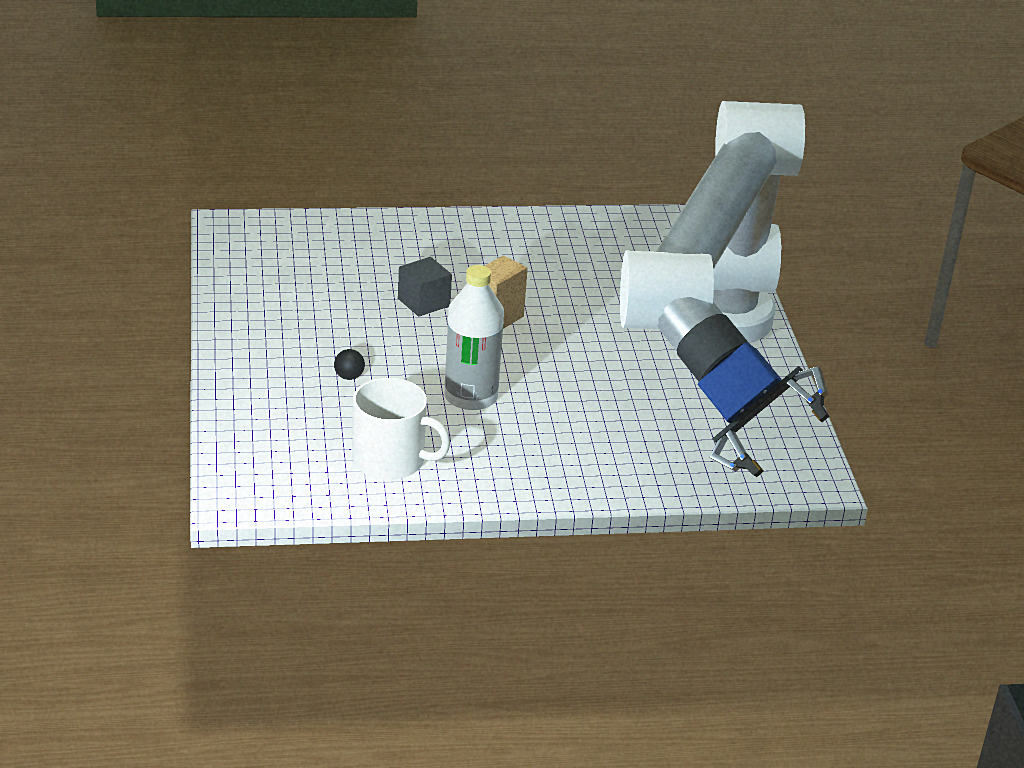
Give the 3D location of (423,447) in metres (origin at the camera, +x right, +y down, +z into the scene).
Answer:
(-0.107, 0.077, 2.464)

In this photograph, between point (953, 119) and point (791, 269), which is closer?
point (791, 269)

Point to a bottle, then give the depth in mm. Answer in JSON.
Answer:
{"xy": [474, 343], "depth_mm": 2516}

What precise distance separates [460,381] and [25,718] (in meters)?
1.112

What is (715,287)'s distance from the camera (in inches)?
106.52

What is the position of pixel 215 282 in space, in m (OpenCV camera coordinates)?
(-0.406, -0.139, 2.779)

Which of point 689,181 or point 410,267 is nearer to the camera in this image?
point 410,267

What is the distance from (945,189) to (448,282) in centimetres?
236.9

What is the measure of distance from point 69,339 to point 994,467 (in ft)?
6.057

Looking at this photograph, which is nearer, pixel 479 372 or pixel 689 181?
pixel 479 372

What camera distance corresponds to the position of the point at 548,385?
2.630 metres

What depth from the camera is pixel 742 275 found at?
8.802 feet

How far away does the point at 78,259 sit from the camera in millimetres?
4324

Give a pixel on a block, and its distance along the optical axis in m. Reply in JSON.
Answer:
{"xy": [424, 286], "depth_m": 2.718}

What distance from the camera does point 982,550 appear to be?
371.8 centimetres

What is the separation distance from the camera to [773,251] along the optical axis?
2677 millimetres

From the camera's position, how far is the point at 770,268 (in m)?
2.680

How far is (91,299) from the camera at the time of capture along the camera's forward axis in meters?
4.203

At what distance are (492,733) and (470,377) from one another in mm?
916
